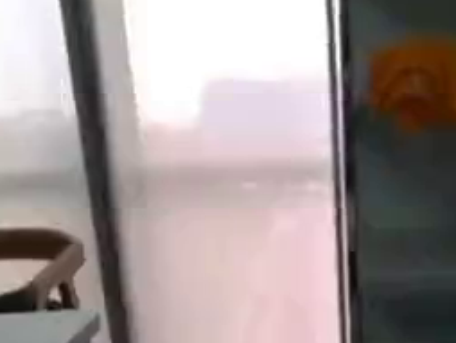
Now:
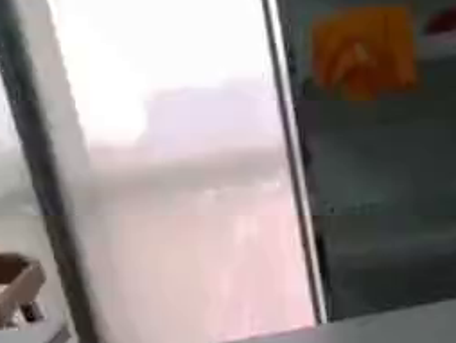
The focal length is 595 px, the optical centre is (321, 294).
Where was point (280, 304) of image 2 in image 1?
[308, 313]
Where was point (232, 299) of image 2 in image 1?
[261, 302]
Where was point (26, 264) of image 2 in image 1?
[68, 243]
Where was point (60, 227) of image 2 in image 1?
[105, 211]
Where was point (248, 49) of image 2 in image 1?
[309, 61]
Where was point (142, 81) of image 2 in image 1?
[202, 80]
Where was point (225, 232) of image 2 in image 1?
[263, 236]
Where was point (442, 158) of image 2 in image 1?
out of view
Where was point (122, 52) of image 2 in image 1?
[187, 50]
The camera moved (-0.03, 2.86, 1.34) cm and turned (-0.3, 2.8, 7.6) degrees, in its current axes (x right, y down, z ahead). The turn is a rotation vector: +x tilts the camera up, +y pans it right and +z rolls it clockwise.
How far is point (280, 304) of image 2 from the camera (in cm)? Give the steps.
Match in image 1: (308, 313)
Lens distortion: small
Corrected for the turn = (308, 313) rotated by (0.3, -2.8, -7.6) degrees = (281, 313)
Parallax in y = 313 − 304 = 9 px, too small to triangulate
Estimated depth ≈ 175.6 cm
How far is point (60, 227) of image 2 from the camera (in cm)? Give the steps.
Match in image 1: (105, 211)
Lens distortion: small
Corrected for the turn = (105, 211) rotated by (0.3, -2.8, -7.6) degrees = (62, 238)
Parallax in y = 238 − 227 = 11 px
Pixels from centre = 238 − 294 = -56 px
Depth = (focal length × move down − pixels from centre × move ahead) / parallax = (595 × 2.86 − (-56) × 1.34) / 11 = (1701.7 − (-75.04)) / 11 = 1776.74 / 11 = 161.5 cm
